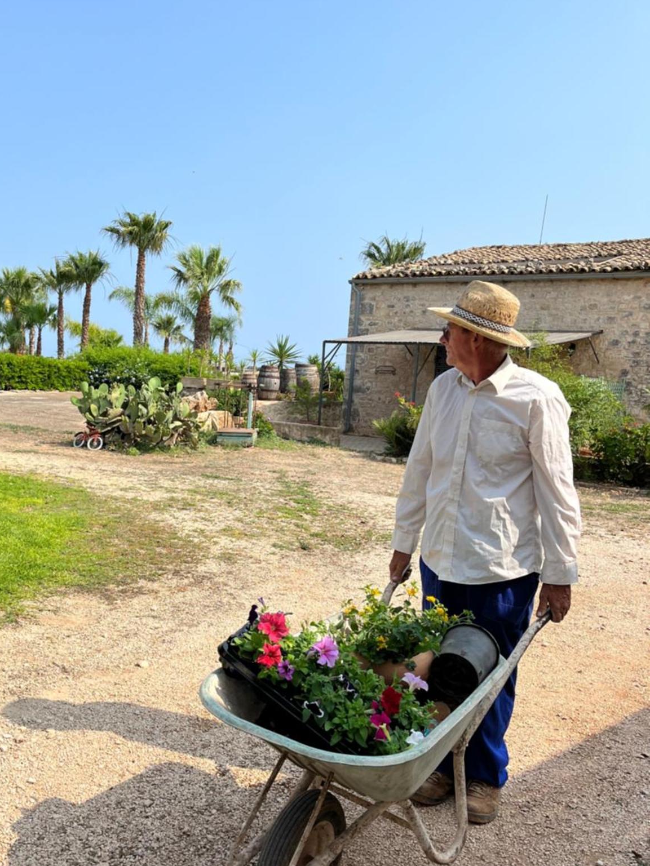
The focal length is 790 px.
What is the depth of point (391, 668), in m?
2.69
